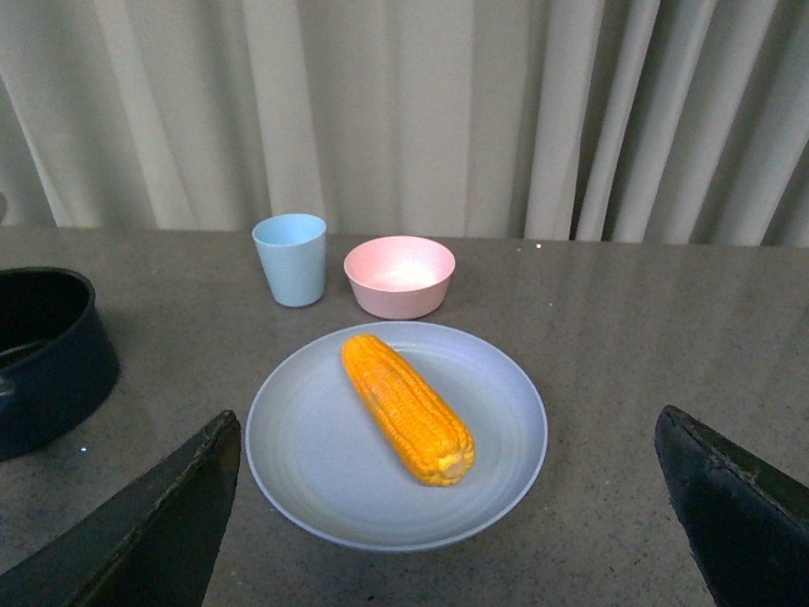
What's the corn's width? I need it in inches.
Roughly 1.9 in

